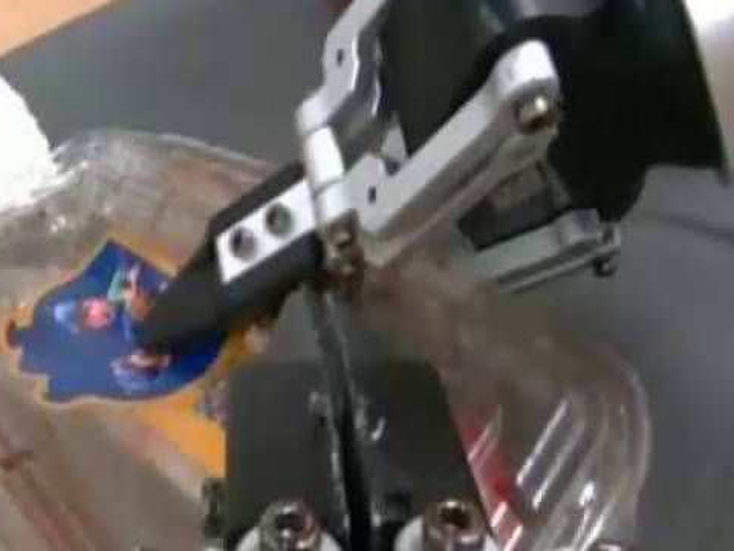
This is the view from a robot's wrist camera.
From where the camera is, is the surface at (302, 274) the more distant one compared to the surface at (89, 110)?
no
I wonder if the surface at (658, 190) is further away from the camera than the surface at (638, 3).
yes
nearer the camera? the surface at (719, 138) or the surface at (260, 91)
the surface at (719, 138)
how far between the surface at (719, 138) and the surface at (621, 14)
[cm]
roughly 2.5 centimetres
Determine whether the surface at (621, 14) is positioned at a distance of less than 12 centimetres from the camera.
no
